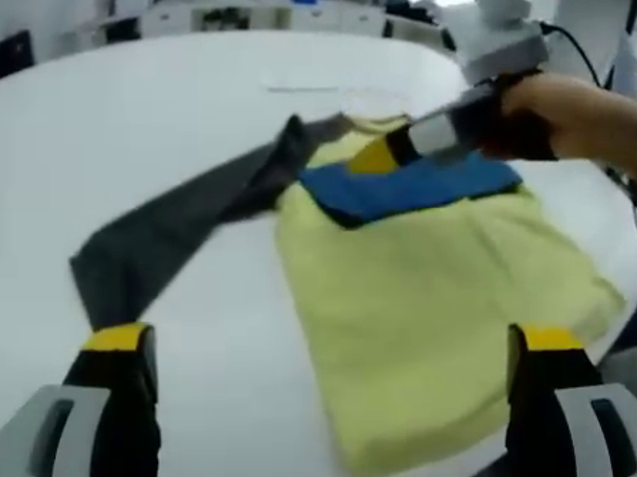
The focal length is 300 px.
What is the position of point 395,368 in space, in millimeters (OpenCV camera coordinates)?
(50, 89, 186)

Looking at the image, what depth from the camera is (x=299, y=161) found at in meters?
0.32

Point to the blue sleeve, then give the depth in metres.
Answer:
(411, 187), 0.316 metres

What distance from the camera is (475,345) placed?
198 millimetres

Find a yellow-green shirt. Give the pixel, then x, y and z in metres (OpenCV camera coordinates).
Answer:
[439,294], at (0.097, 0.047, 0.230)

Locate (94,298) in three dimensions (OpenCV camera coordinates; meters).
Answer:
(-0.169, 0.051, 0.181)

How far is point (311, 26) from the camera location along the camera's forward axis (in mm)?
1903

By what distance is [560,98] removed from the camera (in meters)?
0.13

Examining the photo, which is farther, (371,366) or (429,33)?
(429,33)

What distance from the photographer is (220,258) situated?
9.28 inches

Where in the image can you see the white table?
[47, 137]

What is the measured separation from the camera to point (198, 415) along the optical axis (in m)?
0.15

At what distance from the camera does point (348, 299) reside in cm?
22.1

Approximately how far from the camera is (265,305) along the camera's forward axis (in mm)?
213

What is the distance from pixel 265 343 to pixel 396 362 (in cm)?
8.9

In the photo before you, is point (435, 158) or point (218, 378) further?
point (435, 158)

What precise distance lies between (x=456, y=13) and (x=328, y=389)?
10.36 inches

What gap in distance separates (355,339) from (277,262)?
8.7cm

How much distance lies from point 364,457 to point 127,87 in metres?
0.66
